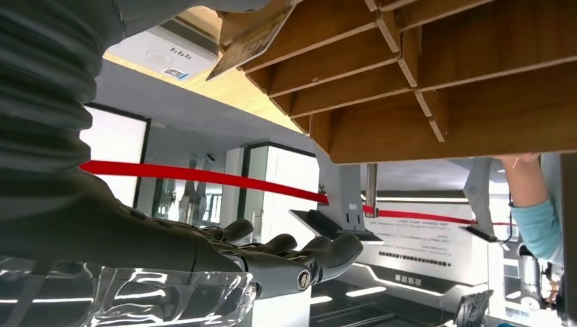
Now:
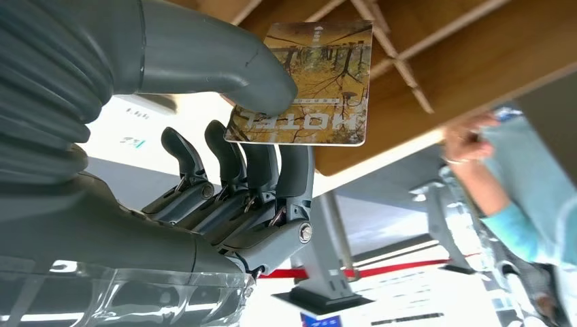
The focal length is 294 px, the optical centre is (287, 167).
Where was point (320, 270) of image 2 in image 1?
[340, 201]
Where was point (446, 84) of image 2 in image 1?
[469, 120]
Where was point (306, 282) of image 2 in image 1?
[325, 208]
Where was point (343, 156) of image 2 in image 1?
[354, 149]
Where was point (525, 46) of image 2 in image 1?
[563, 113]
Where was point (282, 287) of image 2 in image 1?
[301, 205]
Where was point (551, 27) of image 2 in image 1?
out of view
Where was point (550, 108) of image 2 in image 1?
out of view
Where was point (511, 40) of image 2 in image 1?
[553, 100]
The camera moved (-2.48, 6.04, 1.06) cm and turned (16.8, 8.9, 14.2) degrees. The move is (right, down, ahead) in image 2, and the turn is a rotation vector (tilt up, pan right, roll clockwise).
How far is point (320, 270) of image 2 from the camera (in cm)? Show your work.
In image 1: (340, 201)
Lens distortion: small
With the camera's turn undone = (340, 201) rotated by (-16.8, -8.9, -14.2) degrees = (314, 282)
Shift in y = 282 - 270 = 12 px
Pixels from centre = 282 - 167 = 115 px
Depth = (focal length * move down - pixels from centre * move ahead) / shift = (294 * 6.04 - 115 * 1.06) / 12 = (1775.76 - 121.9) / 12 = 1653.86 / 12 = 137.8 cm
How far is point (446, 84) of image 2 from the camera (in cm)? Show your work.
In image 1: (469, 120)
Lens distortion: small
With the camera's turn undone = (469, 120) rotated by (-16.8, -8.9, -14.2) degrees = (403, 172)
Shift in y = 172 - 84 = 88 px
Pixels from centre = 172 - 167 = 5 px
Depth = (focal length * move down - pixels from centre * move ahead) / shift = (294 * 6.04 - 5 * 1.06) / 88 = (1775.76 - 5.3) / 88 = 1770.46 / 88 = 20.1 cm
